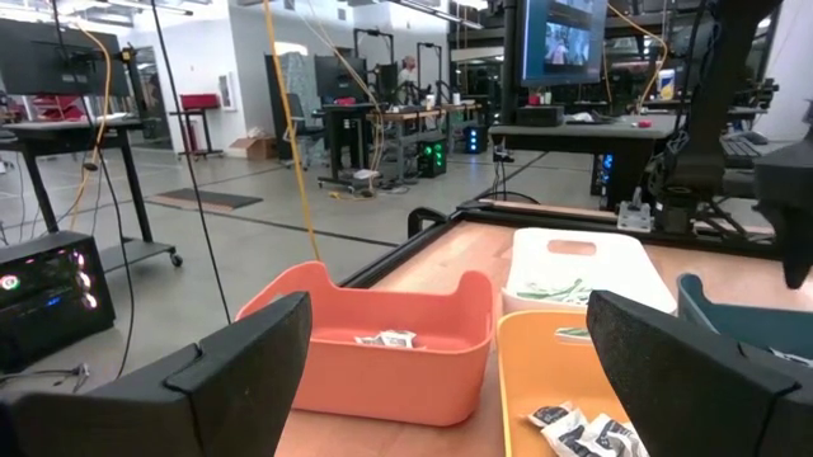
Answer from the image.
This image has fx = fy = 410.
Relative to the jaws, the side-to-side position of the orange tray located at (416, 385) is 0.6 cm to the left.
Looking down the gripper's axis, the fingertips are behind the orange tray located at (416, 385) by 14.3 cm.
In this camera frame, the fingers aim at the orange tray located at (416, 385) once they move down.
